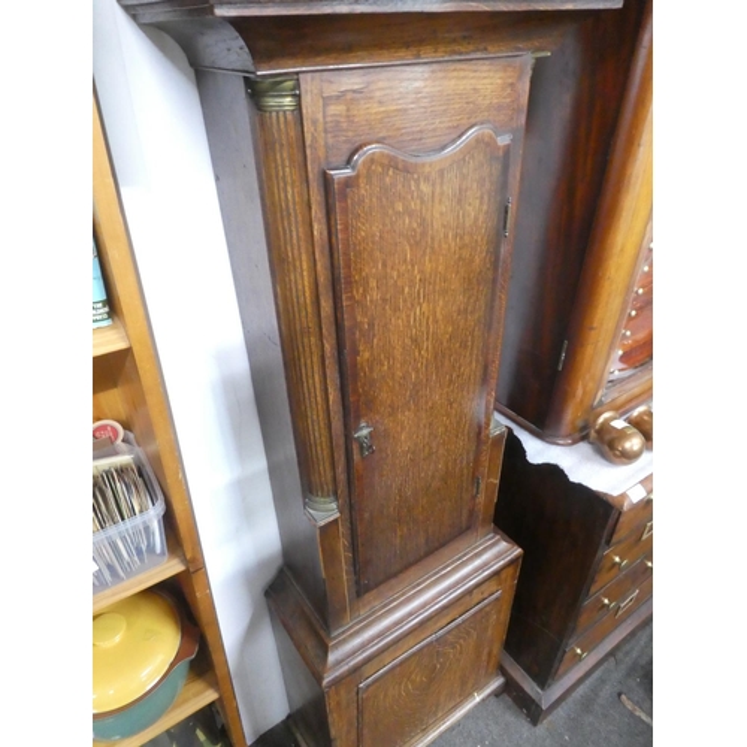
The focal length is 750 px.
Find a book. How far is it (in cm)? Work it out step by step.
Position in the image: (99, 295)
Edges: (94, 239), (102, 326)
Apparent span = √((102 - 94)² + (326 - 239)²) = 87 px
Physical span ≈ 13.6 cm
Depth = focal length · physical span / apparent span = 750 · 13.6 / 87 = 117.2 cm
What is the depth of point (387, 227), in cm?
110.0
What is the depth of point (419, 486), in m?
1.404
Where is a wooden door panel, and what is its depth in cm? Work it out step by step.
Position in the image: (417, 336)
Edges: (395, 574), (426, 157)
Apparent span = √((426 - 395)² + (574 - 157)²) = 418 px
Physical span ≈ 68.3 cm
Depth = focal length · physical span / apparent span = 750 · 68.3 / 418 = 122.5 cm
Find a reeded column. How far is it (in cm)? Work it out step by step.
Position in the image: (295, 284)
Edges: (274, 78), (321, 517)
Apparent span = √((321 - 274)² + (517 - 78)²) = 442 px
Physical span ≈ 63.9 cm
Depth = focal length · physical span / apparent span = 750 · 63.9 / 442 = 108.4 cm
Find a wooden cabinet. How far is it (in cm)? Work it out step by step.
Position in the image: (572, 563)
Edges: (552, 710), (581, 444)
Apparent span = √((581 - 552)² + (710 - 444)²) = 268 px
Physical span ≈ 64.3 cm
Depth = focal length · physical span / apparent span = 750 · 64.3 / 268 = 179.9 cm
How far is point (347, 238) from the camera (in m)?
1.069
